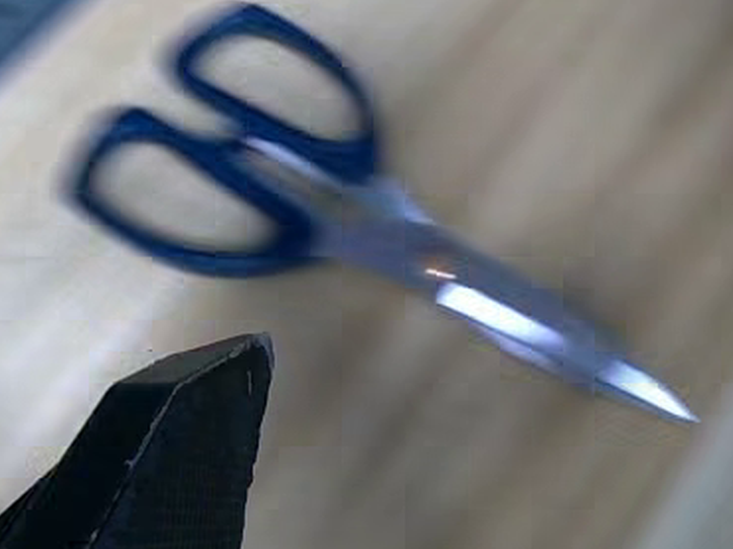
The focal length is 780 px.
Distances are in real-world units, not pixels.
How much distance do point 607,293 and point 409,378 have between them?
5.3 cm

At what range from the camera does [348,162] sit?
0.215 m

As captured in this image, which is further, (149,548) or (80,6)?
(80,6)

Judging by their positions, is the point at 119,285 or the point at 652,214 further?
the point at 119,285

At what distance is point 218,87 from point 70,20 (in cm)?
7.1

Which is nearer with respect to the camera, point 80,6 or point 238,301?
point 238,301

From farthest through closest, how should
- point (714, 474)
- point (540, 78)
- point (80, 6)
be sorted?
point (80, 6) → point (540, 78) → point (714, 474)

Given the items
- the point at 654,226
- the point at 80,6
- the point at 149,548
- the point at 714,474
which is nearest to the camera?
the point at 149,548

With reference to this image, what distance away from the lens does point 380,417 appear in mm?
190

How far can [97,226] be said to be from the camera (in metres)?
0.232

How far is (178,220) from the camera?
8.90 inches

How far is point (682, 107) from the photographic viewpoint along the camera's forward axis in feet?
0.670

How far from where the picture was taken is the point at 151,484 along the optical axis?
0.071 m

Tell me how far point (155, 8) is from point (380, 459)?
168 millimetres

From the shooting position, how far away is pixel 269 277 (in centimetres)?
21.3

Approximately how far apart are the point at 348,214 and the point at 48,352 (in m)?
0.088

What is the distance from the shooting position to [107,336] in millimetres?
217

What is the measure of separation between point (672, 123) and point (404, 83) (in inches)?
3.04

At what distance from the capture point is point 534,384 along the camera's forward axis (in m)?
0.184

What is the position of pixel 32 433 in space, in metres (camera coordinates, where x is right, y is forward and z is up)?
(-0.085, 0.210, -0.041)

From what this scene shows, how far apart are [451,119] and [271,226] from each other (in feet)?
0.191

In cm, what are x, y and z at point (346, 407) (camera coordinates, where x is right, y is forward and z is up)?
(-0.4, 19.3, -3.3)

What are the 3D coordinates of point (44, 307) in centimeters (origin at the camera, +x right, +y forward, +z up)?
(-8.7, 22.5, -0.9)
